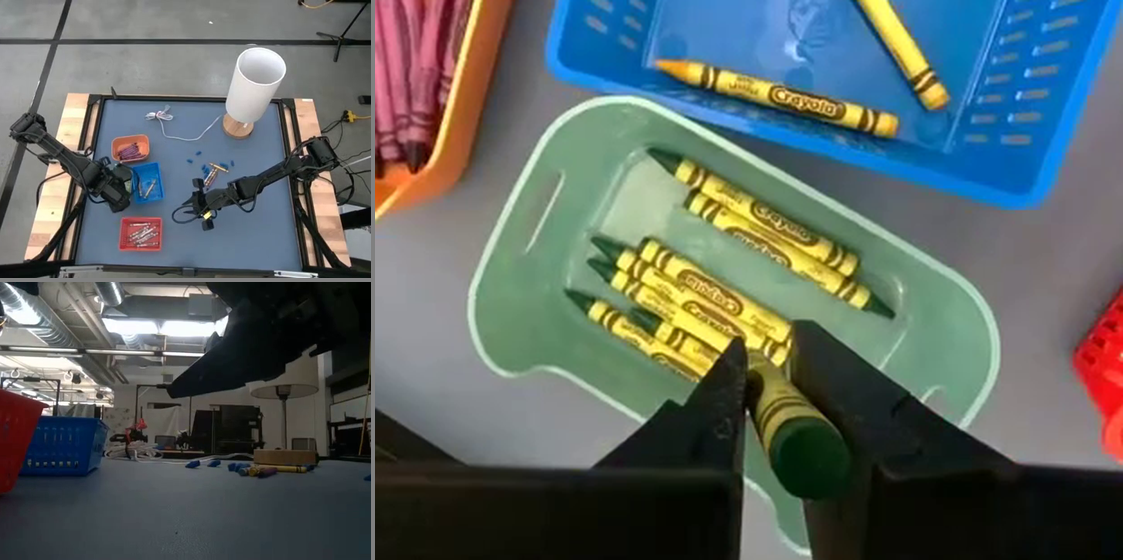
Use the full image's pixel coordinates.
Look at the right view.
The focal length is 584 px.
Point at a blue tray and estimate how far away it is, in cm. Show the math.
Position in the image: (1045, 93)
Endpoints: (550, 65), (1100, 65)
Span in pixels = 1100 - 550 = 550 px
Physical span ≈ 15.4 cm
Depth = focal length · physical span / span in pixels = 584 · 15.4 / 550 = 16.4 cm
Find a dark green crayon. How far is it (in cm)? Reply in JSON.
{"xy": [794, 435], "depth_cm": 6.7}
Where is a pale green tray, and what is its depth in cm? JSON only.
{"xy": [521, 256], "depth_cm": 20.2}
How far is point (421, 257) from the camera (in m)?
0.256
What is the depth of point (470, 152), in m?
0.234
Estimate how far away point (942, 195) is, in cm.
22.1
